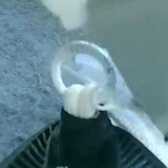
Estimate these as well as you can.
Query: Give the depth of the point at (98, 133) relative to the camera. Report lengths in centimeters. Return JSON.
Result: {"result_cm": 10.8}
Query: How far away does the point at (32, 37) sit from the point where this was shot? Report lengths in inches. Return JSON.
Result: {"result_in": 13.6}
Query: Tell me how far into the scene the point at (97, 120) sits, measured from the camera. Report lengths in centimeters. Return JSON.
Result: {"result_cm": 10.7}
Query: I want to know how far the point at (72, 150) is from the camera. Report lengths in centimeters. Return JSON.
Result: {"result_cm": 10.9}
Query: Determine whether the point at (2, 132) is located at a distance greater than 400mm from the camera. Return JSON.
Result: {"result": false}
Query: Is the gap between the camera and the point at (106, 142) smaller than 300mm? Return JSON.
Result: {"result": true}
